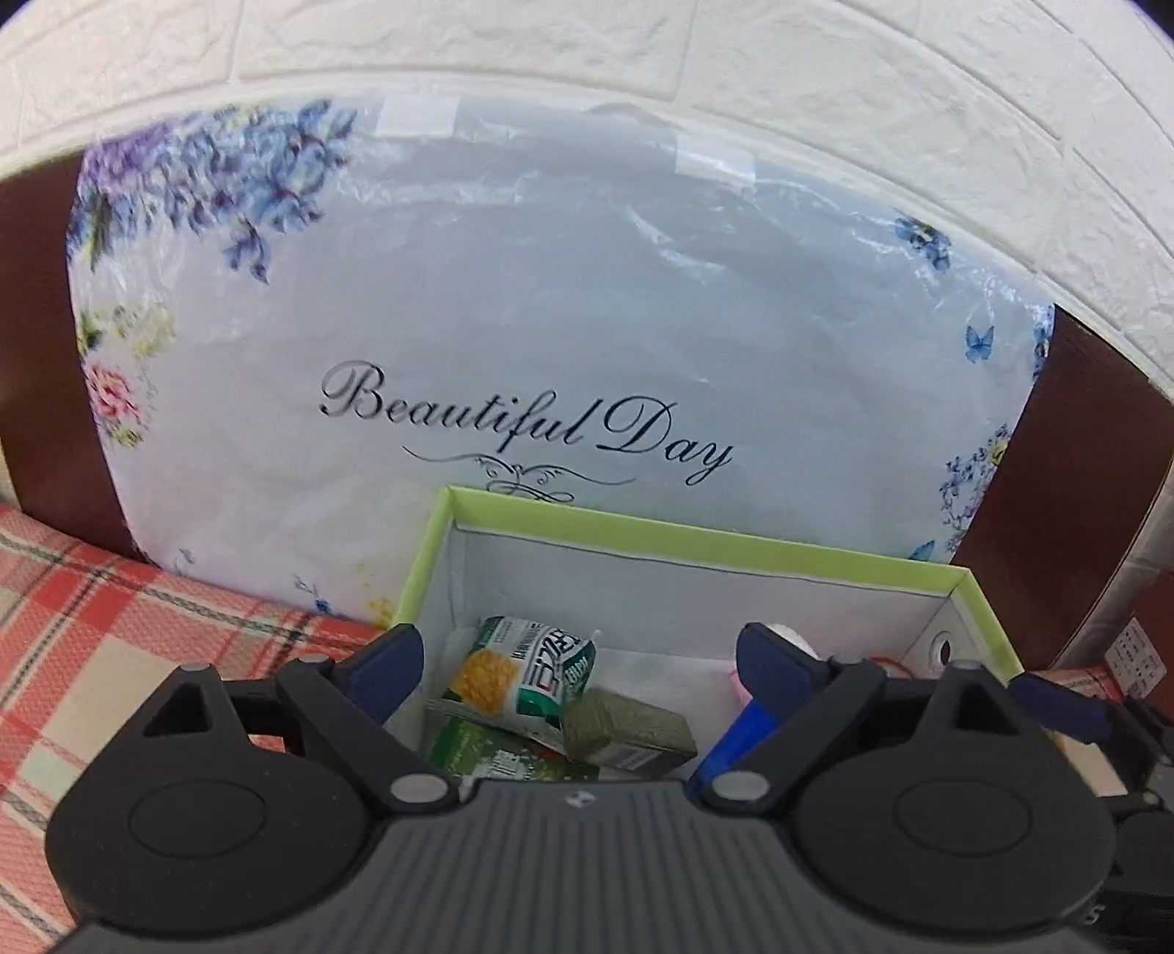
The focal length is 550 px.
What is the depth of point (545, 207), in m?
0.17
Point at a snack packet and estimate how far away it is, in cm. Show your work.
Pixel: (523, 671)
Edge pixels: (466, 658), (578, 697)
Apparent size = √((578 - 466)² + (697 - 658)²) = 119 px
Real size ≈ 5.3 cm
Depth = focal length · real size / apparent size = 550 · 5.3 / 119 = 24.5 cm
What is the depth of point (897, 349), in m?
0.19
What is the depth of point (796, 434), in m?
0.22
